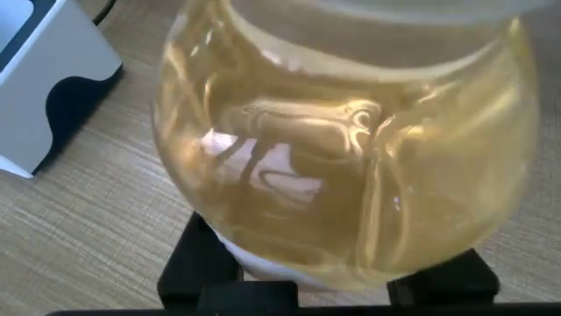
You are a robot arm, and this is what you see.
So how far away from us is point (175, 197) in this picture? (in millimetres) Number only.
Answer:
189
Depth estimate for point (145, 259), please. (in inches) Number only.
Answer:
6.7
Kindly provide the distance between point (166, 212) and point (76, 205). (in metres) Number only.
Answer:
0.062
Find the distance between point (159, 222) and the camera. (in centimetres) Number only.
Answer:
18.1
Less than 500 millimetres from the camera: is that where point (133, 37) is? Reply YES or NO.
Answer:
YES
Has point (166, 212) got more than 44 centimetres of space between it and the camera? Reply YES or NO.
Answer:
NO
